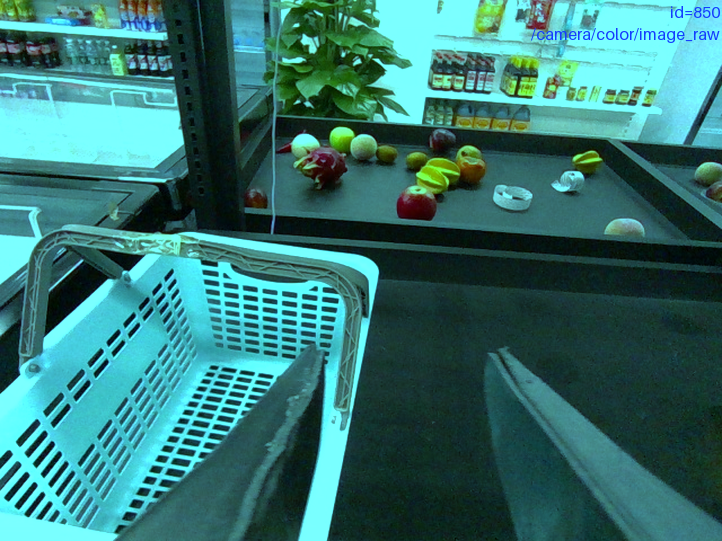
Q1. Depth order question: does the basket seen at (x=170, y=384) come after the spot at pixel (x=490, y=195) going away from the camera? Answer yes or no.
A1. no

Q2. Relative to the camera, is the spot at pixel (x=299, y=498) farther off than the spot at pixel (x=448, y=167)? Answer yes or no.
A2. no

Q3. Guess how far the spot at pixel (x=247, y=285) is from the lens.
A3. The spot at pixel (x=247, y=285) sits about 61.1 cm away.

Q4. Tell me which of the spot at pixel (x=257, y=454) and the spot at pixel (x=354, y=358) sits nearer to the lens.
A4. That's the spot at pixel (x=257, y=454).

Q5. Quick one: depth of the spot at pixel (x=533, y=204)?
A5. 124.6 cm.

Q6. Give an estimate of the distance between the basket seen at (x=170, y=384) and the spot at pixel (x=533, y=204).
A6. It comes to 103.9 cm.

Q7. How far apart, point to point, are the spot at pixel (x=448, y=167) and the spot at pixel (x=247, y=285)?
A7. Best guess: 84.7 cm.

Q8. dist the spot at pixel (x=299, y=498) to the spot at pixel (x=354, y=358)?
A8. Around 26.9 cm, point to point.

